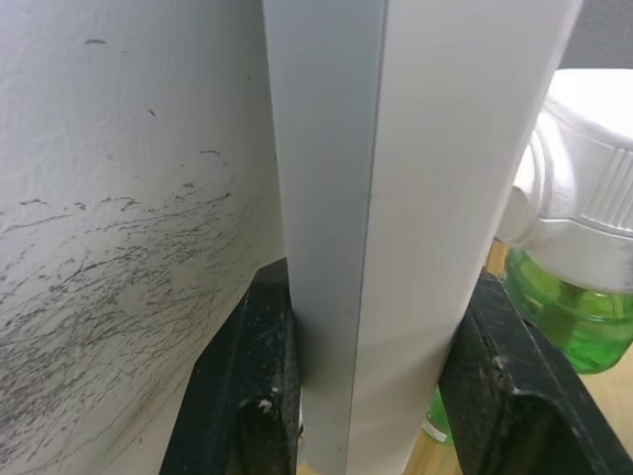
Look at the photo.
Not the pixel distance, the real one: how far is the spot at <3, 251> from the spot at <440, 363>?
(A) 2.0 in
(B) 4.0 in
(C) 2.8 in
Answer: (C)
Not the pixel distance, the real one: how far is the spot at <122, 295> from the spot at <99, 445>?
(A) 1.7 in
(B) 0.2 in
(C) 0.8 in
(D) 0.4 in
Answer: (A)
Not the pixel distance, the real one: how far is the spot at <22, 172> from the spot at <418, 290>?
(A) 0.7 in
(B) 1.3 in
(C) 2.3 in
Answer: (C)
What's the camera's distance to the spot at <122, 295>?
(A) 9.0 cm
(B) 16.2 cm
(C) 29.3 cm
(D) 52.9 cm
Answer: (A)
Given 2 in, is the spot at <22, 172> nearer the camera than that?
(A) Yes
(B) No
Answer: (B)
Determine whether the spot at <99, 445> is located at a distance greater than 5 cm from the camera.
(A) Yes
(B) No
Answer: (A)
